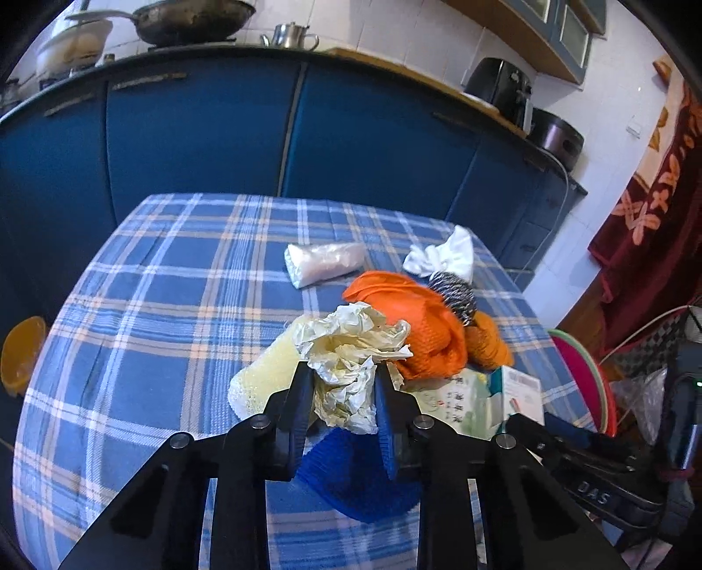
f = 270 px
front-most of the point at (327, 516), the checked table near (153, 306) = the point at (327, 516)
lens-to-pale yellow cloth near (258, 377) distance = 14.4 centimetres
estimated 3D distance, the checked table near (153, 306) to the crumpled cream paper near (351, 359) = 17.3 centimetres
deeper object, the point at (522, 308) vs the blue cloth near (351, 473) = the point at (522, 308)
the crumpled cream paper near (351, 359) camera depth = 11.6 centimetres
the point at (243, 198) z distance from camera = 34.2 centimetres
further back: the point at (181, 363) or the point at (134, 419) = the point at (181, 363)
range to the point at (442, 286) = 23.4 centimetres
